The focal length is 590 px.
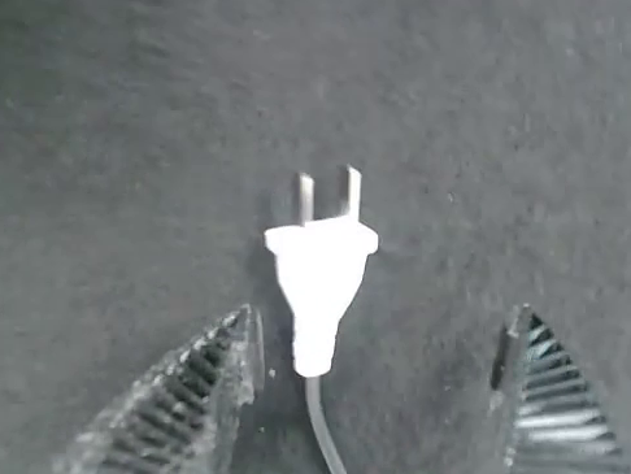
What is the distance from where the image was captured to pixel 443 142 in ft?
0.49

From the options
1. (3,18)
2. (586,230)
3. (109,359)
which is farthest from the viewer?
(586,230)

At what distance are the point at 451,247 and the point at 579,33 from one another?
63 millimetres

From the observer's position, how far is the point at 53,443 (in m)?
0.14

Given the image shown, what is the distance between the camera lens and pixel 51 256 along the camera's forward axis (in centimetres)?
12.9

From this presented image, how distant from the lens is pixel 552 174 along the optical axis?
16.1 cm

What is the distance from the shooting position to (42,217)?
12.7cm

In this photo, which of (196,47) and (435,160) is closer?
(196,47)

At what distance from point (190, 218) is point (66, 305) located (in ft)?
0.11

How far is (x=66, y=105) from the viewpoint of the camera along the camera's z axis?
12.3 cm

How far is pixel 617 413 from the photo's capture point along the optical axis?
18.9 centimetres

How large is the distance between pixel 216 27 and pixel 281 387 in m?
0.09

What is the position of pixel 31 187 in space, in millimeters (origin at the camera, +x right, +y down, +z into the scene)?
(-60, -10, 125)

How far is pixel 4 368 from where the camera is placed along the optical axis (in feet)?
0.43

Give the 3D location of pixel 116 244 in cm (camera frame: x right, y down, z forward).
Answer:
(-4.5, 0.2, 13.3)

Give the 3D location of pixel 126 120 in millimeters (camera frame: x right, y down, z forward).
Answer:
(-41, -25, 127)

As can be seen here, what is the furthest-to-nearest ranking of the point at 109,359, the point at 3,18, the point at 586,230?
the point at 586,230, the point at 109,359, the point at 3,18

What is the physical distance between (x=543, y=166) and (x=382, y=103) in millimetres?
50

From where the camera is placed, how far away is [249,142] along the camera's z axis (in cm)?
13.6

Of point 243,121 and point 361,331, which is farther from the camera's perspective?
point 361,331

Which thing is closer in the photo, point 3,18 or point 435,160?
point 3,18

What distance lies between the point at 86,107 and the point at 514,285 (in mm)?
119

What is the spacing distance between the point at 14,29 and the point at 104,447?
84 millimetres
